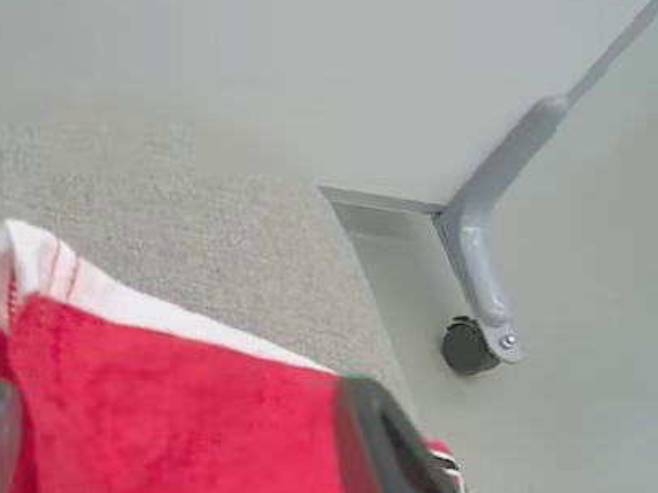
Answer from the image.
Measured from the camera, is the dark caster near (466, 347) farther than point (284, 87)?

yep

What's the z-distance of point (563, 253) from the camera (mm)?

approximately 1228 millimetres

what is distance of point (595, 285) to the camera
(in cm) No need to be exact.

approximately 122 centimetres

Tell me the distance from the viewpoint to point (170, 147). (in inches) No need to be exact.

approximately 14 inches

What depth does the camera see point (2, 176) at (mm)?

approximately 278 millimetres

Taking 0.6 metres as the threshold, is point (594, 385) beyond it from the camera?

yep

